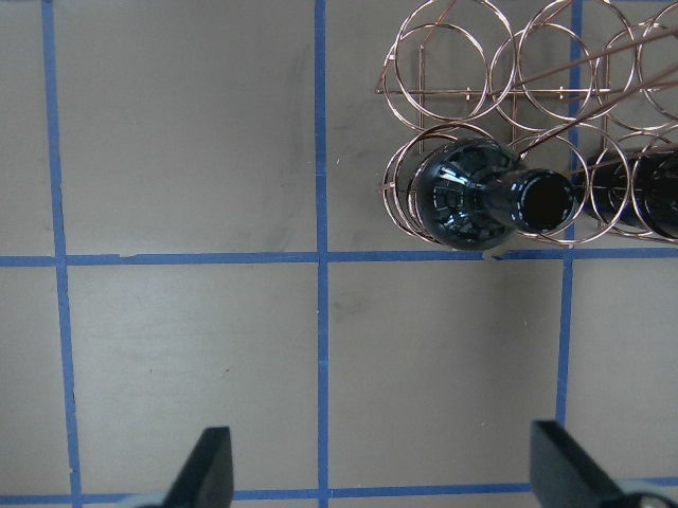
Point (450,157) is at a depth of 11.7 inches.
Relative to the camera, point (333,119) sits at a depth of 17.8 inches.
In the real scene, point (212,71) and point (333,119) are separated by 4.6 inches, point to point.
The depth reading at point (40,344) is 18.3 inches.
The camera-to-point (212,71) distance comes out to 17.5 inches.
